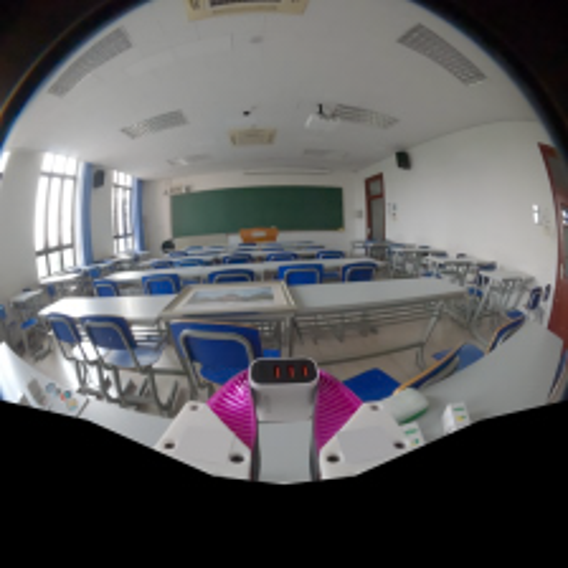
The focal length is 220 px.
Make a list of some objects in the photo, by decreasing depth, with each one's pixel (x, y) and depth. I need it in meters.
green chalkboard: [280, 206]; 6.554 m
brown door: [374, 188]; 5.853 m
blue curtain: [138, 221]; 5.593 m
black wall speaker: [401, 158]; 3.989 m
blue chair: [292, 275]; 1.802 m
blue chair: [166, 282]; 1.756 m
blue chair: [224, 275]; 1.624 m
blue chair: [105, 287]; 1.532 m
blue chair: [115, 343]; 0.866 m
blue chair: [376, 384]; 0.850 m
blue chair: [221, 351]; 0.807 m
green and white box: [412, 432]; 0.244 m

